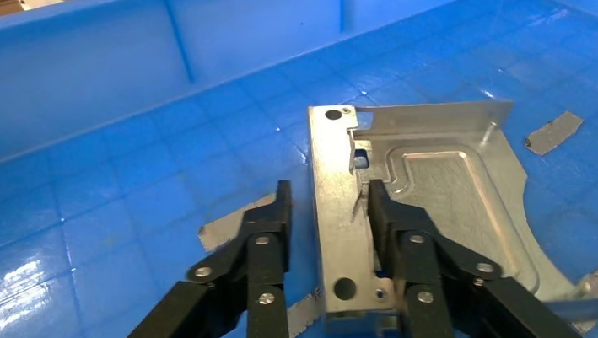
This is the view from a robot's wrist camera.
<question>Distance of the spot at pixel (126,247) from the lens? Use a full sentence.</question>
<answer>The spot at pixel (126,247) appears at a camera distance of 22.9 cm.</answer>
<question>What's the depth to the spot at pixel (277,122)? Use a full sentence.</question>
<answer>Judging by eye, the spot at pixel (277,122) is 30.3 cm from the camera.</answer>
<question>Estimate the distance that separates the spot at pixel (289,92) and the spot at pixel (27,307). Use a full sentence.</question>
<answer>Taking depth into account, the spot at pixel (289,92) and the spot at pixel (27,307) are 24.2 cm apart.</answer>
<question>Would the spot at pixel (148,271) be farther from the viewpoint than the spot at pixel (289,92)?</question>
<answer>Nope.</answer>
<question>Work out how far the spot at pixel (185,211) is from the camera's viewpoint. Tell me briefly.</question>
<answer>The spot at pixel (185,211) sits 24.5 cm from the camera.</answer>
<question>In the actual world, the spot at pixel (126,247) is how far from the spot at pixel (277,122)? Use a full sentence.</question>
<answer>The distance from the spot at pixel (126,247) to the spot at pixel (277,122) is 14.5 cm.</answer>
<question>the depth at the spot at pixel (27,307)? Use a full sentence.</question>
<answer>The spot at pixel (27,307) lies at roughly 20.5 cm from the camera.</answer>
